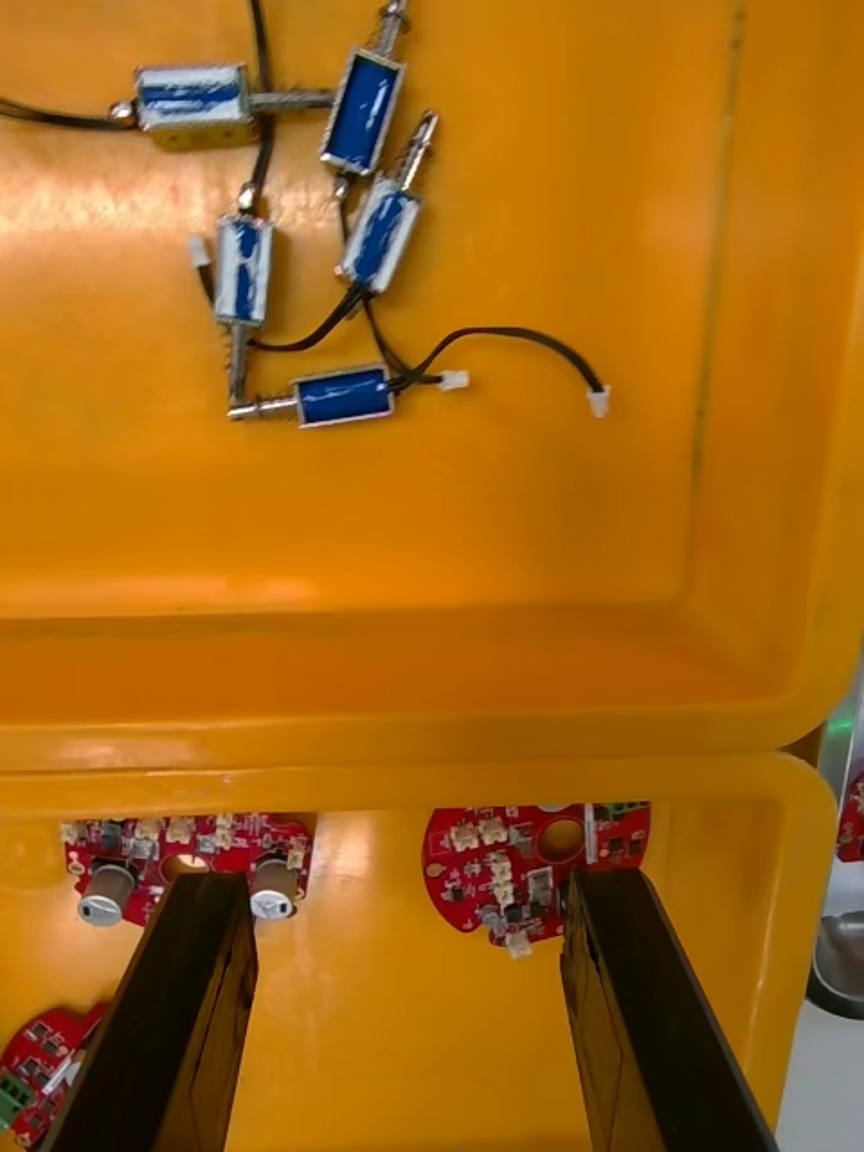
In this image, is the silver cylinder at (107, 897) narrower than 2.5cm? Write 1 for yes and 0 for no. 1
